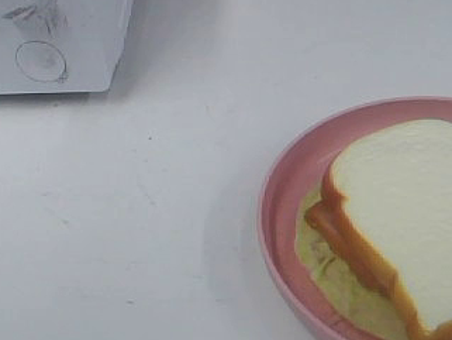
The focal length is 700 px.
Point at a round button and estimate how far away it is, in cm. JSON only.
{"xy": [38, 58], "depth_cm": 50.8}
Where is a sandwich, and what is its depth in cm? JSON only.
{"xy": [428, 241], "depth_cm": 37.0}
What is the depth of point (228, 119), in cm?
52.4
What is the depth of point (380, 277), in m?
0.373
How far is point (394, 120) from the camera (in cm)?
47.0
